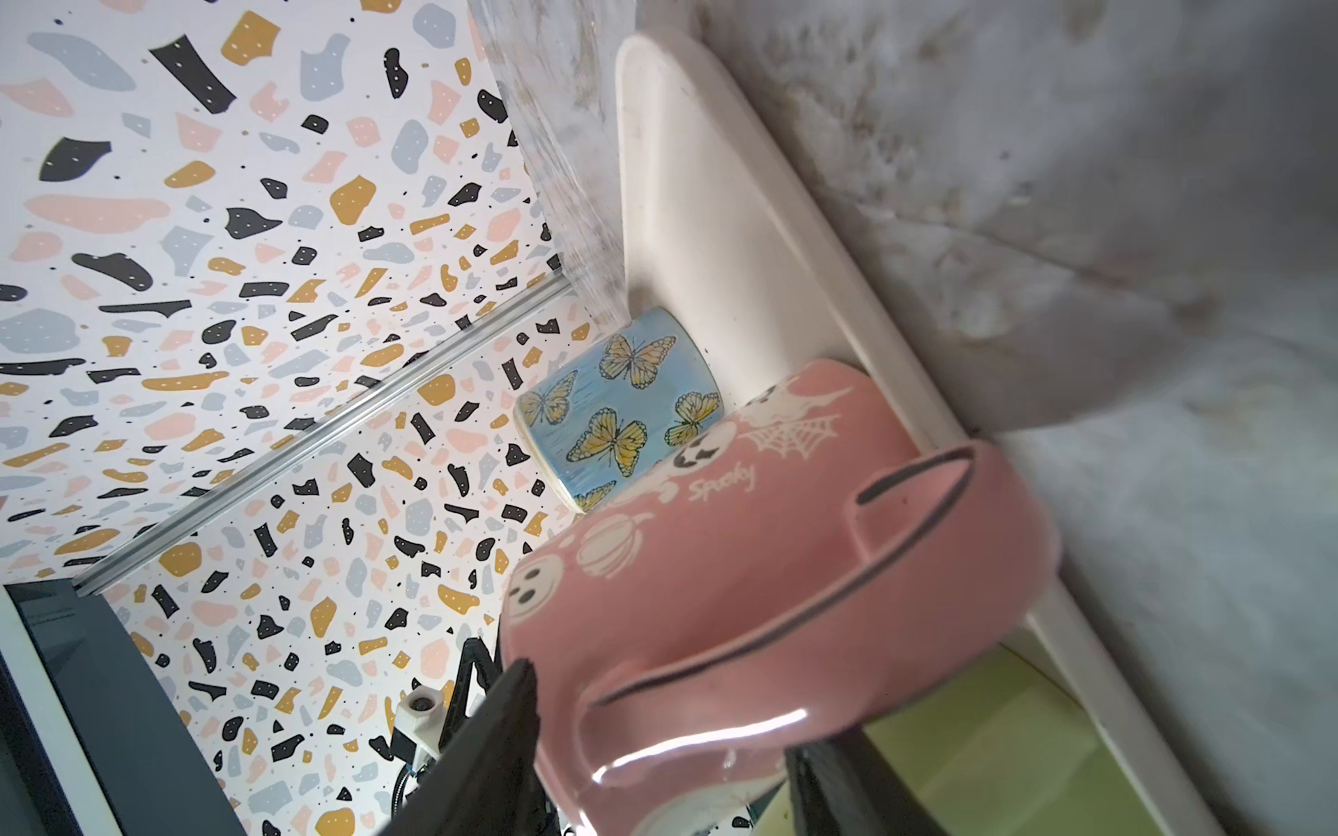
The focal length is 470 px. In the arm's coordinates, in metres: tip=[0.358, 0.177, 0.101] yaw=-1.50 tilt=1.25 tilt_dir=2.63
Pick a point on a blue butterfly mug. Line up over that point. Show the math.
Blue butterfly mug: at (629, 402)
Going straight down, the gripper lands at: (1004, 451)
Gap right in the picture ≈ -0.089 m
Gap up in the picture ≈ -0.167 m (measured in the arm's xy plane; from this camera angle, the point appears above the landing spot)
Picture right, in the arm's axes = (cos(yaw), sin(yaw)) = (cos(-1.50), sin(-1.50)) = (0.071, -0.997)
Picture up, in the arm's axes = (-sin(yaw), cos(yaw)) = (0.997, 0.071)
Move = gap right · picture right + gap up · picture up = -0.089 · (0.071, -0.997) + (-0.167) · (0.997, 0.071) = (-0.173, 0.077) m
New position = tip + move = (0.358, 0.177) + (-0.173, 0.077) = (0.185, 0.254) m
Length of the move = √((-0.173)² + 0.077²) = 0.189 m
Lined up already (within 0.02 m)? 0.189 ≥ 0.02, so no
